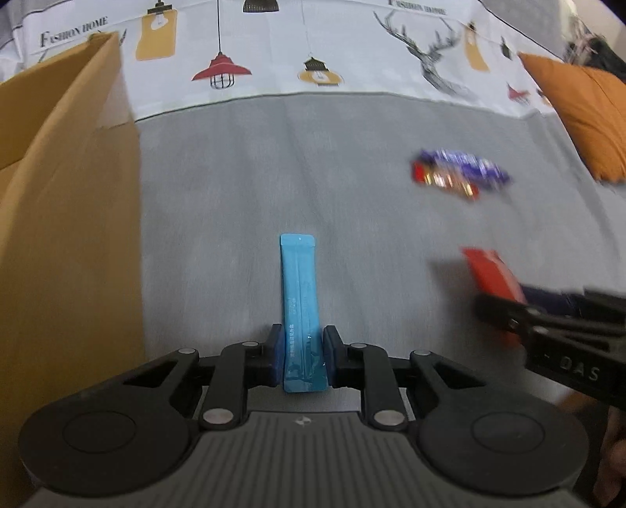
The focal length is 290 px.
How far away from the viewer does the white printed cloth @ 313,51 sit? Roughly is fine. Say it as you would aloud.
Thirty-six centimetres
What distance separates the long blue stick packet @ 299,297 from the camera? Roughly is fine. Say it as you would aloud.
Eighteen centimetres
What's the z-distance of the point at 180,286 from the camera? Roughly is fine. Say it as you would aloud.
Eighteen centimetres
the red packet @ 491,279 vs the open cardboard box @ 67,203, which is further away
The red packet
